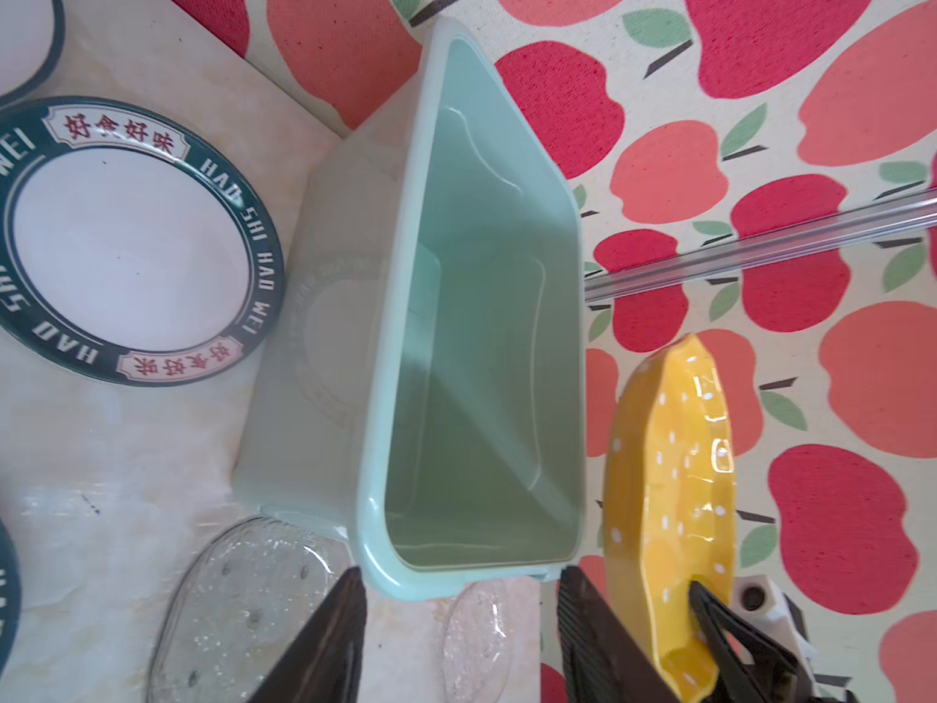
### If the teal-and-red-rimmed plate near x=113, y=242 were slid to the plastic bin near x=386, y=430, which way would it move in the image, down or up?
Down

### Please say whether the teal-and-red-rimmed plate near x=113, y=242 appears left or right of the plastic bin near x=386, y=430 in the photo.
Left

